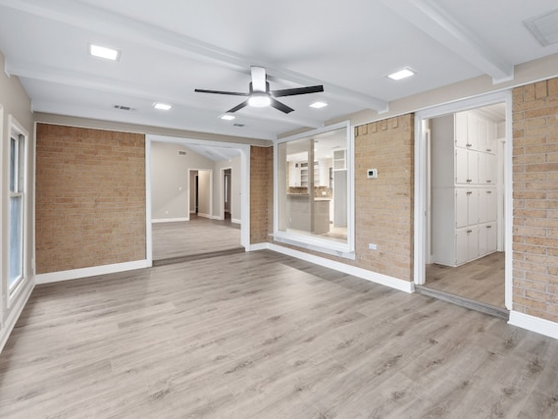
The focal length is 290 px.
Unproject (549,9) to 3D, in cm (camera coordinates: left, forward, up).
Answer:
(-181, 203, 134)

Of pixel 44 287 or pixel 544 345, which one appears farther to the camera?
pixel 44 287

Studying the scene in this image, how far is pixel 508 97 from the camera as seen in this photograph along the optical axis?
3002 millimetres

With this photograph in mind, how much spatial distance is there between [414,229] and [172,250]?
4.62m

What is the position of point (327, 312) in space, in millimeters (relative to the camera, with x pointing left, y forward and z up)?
(-518, 3198, -1121)

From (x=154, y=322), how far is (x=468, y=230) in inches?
196

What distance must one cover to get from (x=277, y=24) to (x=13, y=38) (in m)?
2.08

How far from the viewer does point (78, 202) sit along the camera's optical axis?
4.35 metres

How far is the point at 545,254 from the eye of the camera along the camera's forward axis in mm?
2740

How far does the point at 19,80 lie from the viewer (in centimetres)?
299

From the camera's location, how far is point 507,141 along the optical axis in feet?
9.81

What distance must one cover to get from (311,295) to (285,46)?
2.79m

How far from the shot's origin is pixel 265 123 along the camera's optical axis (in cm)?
518

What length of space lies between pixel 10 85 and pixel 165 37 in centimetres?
176

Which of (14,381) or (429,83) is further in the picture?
(429,83)

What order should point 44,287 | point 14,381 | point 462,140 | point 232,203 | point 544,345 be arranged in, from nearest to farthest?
point 14,381, point 544,345, point 44,287, point 462,140, point 232,203

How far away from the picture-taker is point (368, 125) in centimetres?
435

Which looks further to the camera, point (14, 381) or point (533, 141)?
point (533, 141)

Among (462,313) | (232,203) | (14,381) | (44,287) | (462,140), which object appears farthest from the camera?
(232,203)

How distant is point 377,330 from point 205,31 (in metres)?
2.97

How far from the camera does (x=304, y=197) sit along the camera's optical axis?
20.2 ft

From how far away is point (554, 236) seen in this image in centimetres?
269

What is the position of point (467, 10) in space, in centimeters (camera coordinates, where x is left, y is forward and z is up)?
(-127, 203, 135)
